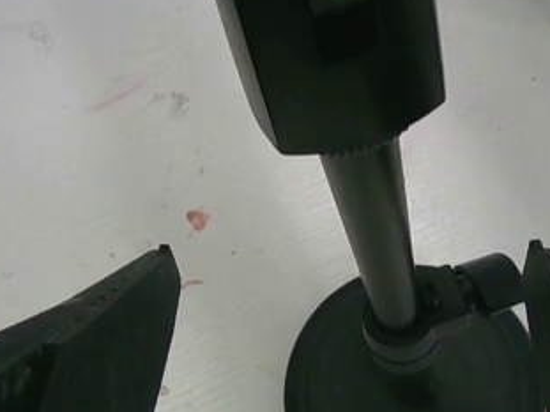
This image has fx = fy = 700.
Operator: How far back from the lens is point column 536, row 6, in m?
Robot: 0.378 m
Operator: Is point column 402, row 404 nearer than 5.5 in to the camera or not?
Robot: No
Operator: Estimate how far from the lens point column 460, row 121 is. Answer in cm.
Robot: 36.0 cm
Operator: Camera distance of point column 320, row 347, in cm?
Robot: 32.3 cm
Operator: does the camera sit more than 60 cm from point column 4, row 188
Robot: No
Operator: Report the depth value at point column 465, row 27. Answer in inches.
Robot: 15.0 in
